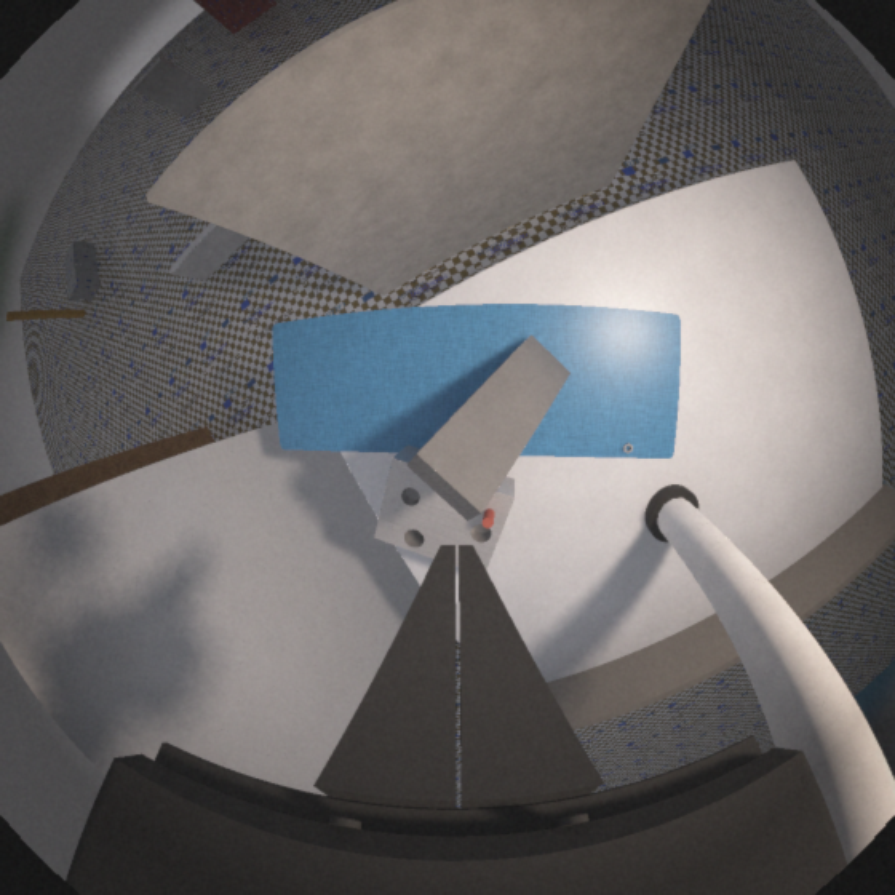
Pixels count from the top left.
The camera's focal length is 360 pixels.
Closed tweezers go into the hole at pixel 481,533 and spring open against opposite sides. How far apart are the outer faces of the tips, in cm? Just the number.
3
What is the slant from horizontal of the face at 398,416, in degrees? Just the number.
0
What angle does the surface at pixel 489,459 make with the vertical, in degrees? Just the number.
36
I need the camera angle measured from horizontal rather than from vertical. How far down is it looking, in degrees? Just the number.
73
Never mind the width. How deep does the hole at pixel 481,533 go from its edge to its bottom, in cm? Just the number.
3
